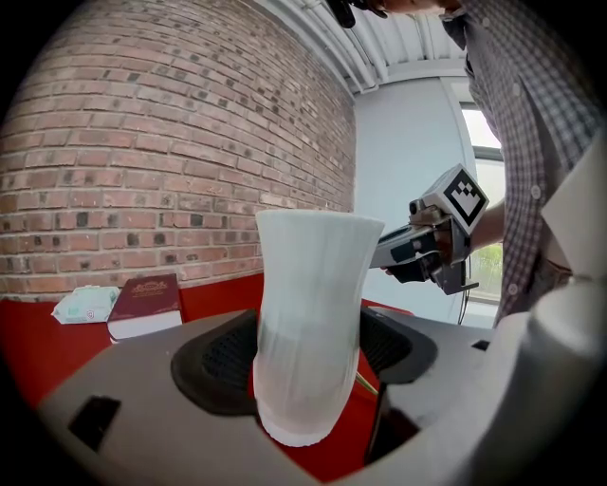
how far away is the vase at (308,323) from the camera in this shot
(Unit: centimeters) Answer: 6.3 centimeters
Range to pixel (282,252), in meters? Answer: 0.063 meters
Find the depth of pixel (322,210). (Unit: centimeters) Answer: 97.0 centimeters
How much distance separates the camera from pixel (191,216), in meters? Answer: 0.395 meters
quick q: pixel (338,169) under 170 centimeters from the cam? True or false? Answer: true
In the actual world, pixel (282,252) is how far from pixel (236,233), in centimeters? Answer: 54.0 centimeters
